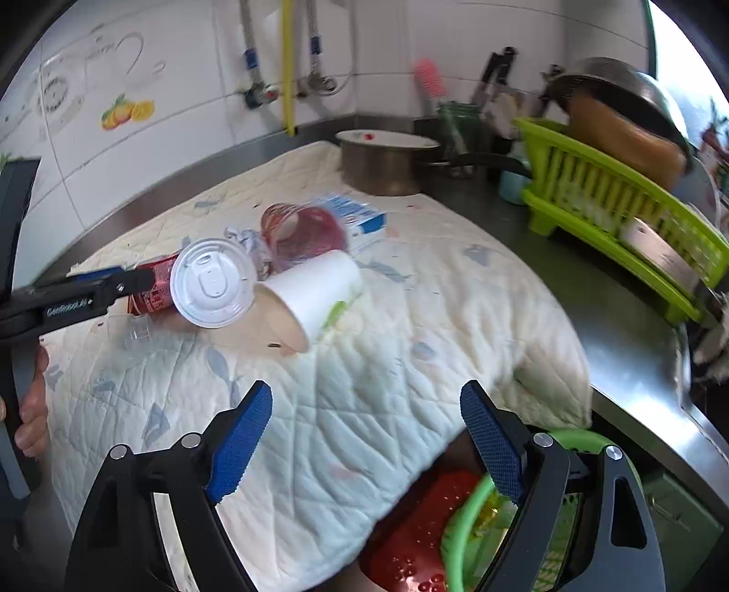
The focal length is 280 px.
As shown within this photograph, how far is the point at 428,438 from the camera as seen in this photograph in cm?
19.5

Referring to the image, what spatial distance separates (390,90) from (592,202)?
46.8cm

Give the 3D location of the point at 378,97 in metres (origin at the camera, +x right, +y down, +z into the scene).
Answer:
(0.035, -0.486, 0.506)

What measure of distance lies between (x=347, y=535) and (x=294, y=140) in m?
0.630

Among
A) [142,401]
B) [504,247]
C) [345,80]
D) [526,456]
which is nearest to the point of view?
[526,456]

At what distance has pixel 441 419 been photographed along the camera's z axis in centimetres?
20.4

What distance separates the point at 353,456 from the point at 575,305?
12.27 inches

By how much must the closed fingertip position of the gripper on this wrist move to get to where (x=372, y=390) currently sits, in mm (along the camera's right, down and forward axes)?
(6, 29, 90)

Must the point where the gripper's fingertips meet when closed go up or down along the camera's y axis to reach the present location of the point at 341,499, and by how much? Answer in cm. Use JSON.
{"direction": "down", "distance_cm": 9.6}

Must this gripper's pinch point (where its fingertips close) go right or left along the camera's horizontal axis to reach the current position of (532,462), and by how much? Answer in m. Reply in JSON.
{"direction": "right", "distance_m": 0.051}

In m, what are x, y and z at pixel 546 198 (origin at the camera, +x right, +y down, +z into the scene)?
(0.279, -0.170, 0.339)

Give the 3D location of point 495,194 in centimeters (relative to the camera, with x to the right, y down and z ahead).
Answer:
(26.6, -23.3, 48.6)

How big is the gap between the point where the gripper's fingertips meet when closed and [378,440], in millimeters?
88

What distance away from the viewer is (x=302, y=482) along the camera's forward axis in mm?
171

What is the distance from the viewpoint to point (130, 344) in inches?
10.26

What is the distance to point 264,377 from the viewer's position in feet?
0.762

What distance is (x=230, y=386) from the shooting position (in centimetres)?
22.7

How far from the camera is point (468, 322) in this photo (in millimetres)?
256

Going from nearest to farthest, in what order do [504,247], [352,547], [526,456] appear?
[526,456] < [352,547] < [504,247]

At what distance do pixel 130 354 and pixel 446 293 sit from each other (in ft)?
1.246

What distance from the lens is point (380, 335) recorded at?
0.256m

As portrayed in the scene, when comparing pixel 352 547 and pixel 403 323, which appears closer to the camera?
pixel 352 547

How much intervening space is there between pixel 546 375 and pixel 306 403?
23.8 cm

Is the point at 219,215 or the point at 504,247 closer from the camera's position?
the point at 504,247

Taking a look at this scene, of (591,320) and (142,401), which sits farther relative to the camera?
(591,320)

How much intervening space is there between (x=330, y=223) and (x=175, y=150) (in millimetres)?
350

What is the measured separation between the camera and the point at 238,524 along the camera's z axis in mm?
145
